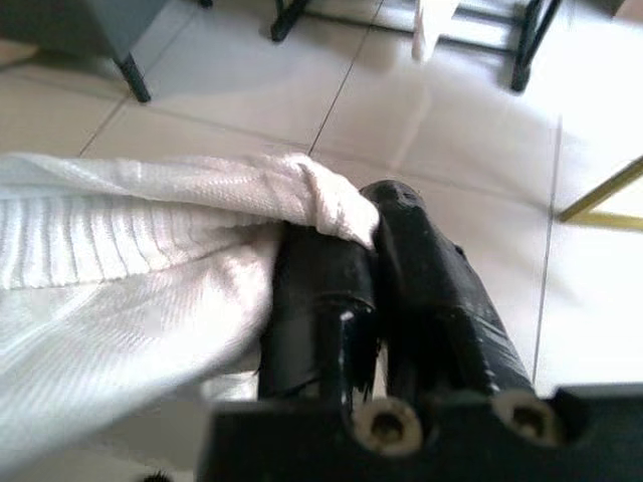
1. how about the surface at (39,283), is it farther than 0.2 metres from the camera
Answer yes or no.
no
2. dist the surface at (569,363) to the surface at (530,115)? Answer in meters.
The actual distance between the surface at (569,363) and the surface at (530,115) is close to 0.579 metres.
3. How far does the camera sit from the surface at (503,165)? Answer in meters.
The camera is separated from the surface at (503,165) by 0.905 metres.
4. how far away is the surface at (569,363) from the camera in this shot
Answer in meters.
The surface at (569,363) has a depth from the camera of 0.709 metres.
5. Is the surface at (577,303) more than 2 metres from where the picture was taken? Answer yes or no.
no
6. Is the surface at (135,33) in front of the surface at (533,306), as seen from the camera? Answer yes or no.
no
